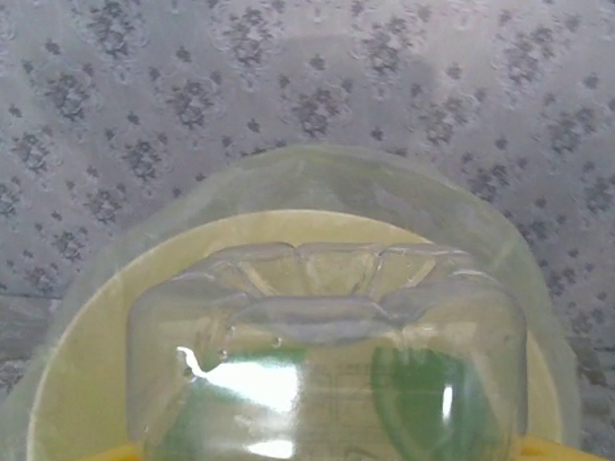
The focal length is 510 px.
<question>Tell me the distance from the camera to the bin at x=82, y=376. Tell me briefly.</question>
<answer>Approximately 27.9 centimetres.</answer>
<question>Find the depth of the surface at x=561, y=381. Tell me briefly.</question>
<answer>Close to 25.3 centimetres.</answer>
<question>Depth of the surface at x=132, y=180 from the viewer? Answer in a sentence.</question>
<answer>The camera is 54.7 centimetres from the surface at x=132, y=180.</answer>
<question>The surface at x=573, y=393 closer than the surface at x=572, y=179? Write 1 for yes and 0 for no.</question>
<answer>1</answer>
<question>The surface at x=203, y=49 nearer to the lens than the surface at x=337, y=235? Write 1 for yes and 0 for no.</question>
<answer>0</answer>
